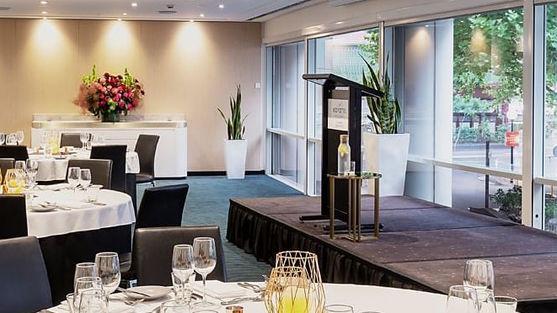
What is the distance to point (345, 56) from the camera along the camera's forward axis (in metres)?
11.8

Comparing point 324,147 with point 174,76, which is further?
point 174,76

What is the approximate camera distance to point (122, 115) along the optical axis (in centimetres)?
1494

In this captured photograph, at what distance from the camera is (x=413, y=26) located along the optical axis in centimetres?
975

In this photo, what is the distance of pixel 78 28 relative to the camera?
14.9 metres

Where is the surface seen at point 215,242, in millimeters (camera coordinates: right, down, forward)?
(-249, 339, 3239)

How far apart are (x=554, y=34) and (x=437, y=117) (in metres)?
2.11

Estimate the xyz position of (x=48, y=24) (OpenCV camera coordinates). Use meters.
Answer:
(-4.19, -2.40, 14.82)

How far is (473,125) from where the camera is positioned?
863cm

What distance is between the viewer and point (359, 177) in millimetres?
6058

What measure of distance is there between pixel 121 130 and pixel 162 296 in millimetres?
11719

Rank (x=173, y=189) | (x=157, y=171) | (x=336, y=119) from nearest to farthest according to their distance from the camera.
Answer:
1. (x=173, y=189)
2. (x=336, y=119)
3. (x=157, y=171)

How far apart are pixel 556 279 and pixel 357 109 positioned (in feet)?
7.17

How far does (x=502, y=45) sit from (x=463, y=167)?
1402mm

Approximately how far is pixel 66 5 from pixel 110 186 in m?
5.70

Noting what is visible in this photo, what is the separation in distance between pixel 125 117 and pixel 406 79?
6745 mm

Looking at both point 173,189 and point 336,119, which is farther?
point 336,119

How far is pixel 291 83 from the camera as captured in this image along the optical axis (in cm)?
1431

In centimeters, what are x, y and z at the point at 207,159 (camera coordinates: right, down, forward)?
(-135, 5, 1560)

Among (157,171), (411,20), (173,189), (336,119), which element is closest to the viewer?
(173,189)

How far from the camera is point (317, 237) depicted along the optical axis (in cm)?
660

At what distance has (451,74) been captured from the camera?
29.8 feet

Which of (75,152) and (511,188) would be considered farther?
(75,152)
